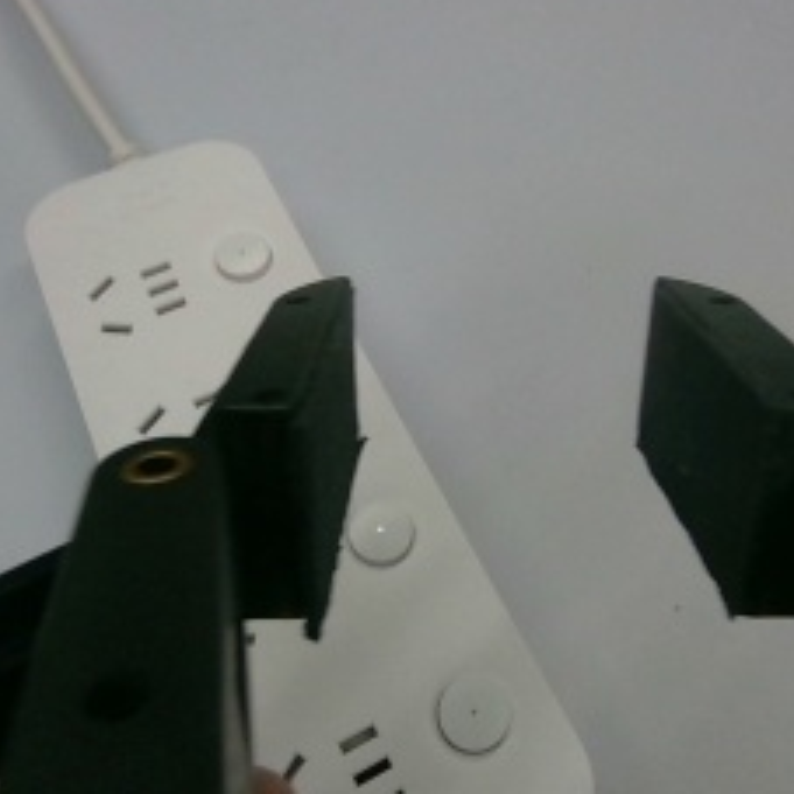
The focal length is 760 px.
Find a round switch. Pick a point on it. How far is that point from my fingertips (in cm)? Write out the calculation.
Where the fingertips would meet: pixel (481, 341), depth ≈ 10.8 cm
Round switch: pixel (477, 708), depth ≈ 15.4 cm
Forward = object depth - fingertip depth = 15.4 - 10.8 = 4.6 cm
Right of the fingertips ≈ 0.1 cm
Down from the fingertips ≈ 7.2 cm
Total distance = √(forward² + right² + down²) = √(4.6² + 0.1² + 7.2²) = 8.5 cm
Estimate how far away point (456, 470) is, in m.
0.211
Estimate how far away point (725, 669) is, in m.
0.188
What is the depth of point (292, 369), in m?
0.087
